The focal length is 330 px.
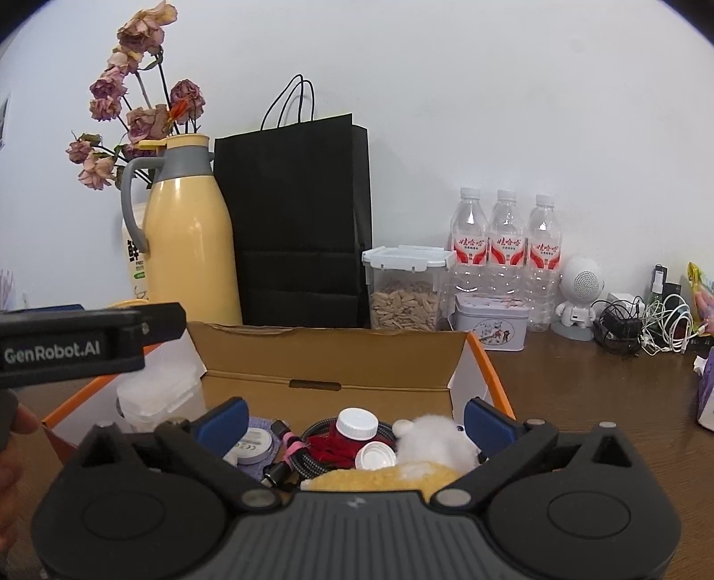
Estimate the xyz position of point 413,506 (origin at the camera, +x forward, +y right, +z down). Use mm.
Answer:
(54, 10, 34)

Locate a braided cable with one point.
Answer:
(290, 451)

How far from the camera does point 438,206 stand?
0.52 meters

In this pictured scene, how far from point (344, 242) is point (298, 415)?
253 mm

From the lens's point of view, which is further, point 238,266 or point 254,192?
point 238,266

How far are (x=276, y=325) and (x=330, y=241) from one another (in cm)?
16.7

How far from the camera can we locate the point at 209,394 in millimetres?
345

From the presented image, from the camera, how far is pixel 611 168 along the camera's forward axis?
415 mm

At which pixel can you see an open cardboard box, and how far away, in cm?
[330, 352], 34.8 cm

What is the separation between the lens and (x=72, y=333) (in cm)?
8.6

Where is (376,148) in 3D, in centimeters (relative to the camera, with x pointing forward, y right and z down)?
(51.1, 3.1, -29.7)

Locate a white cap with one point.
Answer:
(357, 423)

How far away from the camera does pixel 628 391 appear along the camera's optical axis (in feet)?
1.02

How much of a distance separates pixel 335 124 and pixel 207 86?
1.275ft

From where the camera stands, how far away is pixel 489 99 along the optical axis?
43.5cm

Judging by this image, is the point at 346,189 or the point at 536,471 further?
the point at 346,189

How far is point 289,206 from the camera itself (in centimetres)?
46.7

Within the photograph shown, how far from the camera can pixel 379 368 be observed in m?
0.35

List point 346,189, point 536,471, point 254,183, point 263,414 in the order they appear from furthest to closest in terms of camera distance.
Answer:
point 254,183 > point 346,189 > point 263,414 > point 536,471

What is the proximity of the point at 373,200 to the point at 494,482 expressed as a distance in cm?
54.2
